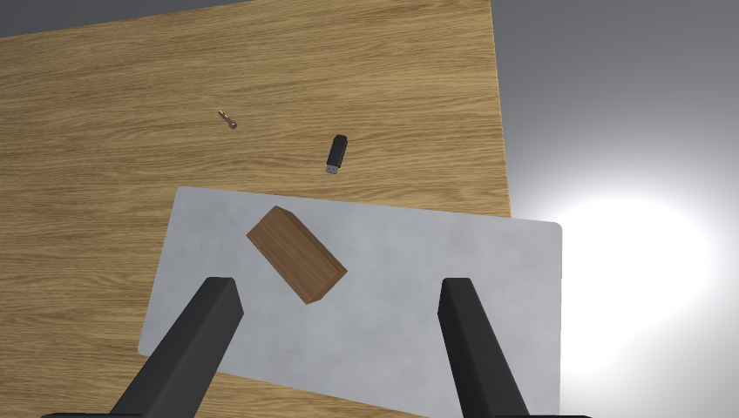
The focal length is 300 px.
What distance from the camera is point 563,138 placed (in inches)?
38.92

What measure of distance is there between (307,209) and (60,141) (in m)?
0.411

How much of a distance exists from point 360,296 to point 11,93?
0.657 metres

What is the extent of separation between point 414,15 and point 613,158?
3.020 ft

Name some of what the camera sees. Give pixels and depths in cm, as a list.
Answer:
- bolt (228, 120): 39.9 cm
- block (296, 254): 30.7 cm
- plug (336, 153): 36.6 cm

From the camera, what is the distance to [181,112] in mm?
423

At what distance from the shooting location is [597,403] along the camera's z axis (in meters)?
0.835

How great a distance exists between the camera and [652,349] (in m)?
0.840

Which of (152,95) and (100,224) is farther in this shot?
(152,95)

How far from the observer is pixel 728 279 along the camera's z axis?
0.844 m

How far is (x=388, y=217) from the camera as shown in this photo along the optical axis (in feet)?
1.142

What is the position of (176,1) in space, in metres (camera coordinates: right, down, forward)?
(-0.896, -0.965, 1.374)

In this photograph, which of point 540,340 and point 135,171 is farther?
point 135,171

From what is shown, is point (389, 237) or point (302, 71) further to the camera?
point (302, 71)

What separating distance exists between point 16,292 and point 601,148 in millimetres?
1396

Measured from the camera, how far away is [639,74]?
3.249 feet

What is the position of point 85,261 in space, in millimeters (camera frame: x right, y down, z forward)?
(-383, 71, 400)

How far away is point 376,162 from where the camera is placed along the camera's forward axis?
364 mm
